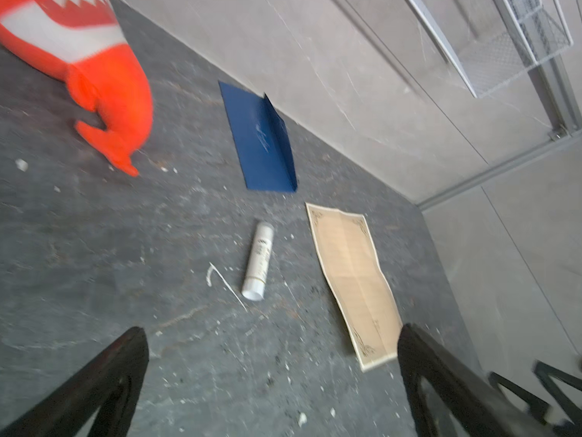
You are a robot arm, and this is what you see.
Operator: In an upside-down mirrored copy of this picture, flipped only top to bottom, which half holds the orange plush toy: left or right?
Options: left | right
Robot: left
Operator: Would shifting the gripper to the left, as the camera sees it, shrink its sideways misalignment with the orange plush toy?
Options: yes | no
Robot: yes
